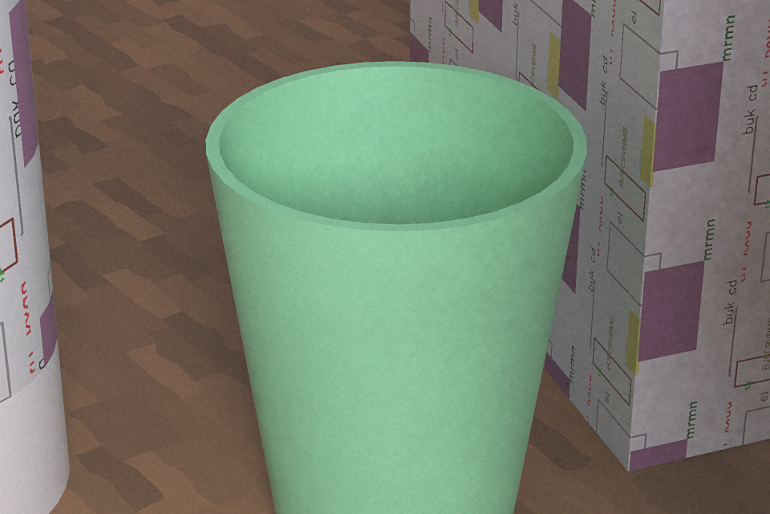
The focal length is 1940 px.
**Question:** depth from camera for the cup at pixel x=395, y=312
Give it in centimetres. Reply in plain English.
**Answer:** The depth is 41.2 centimetres.

**Question:** How far is it from the cup at pixel x=395, y=312 over to the surface at x=468, y=401 (centimetres)? Reply in plain English.
**Answer:** The distance is about 3.3 centimetres.

**Question:** In three-dimensional space, how far apart are the surface at x=495, y=497 and the surface at x=680, y=280 (centimetres)? Reply in plain English.
**Answer:** The distance is about 7.0 centimetres.

**Question:** Between the surface at x=495, y=497 and the surface at x=404, y=57, how much farther out is the latter (centimetres)? Reply in plain English.
**Answer:** Looks like 26.4 centimetres.

**Question:** Guess how far the surface at x=680, y=280 is from the lens. Give it in centimetres. Reply in plain English.
**Answer:** 47.2 centimetres, roughly.

**Question:** Report the depth value at the surface at x=468, y=401. Give it in centimetres. Reply in plain English.
**Answer:** That's 43.2 centimetres.

**Question:** How far back from the lens is the surface at x=484, y=66 (centimetres)? Reply in plain English.
**Answer:** About 54.1 centimetres.

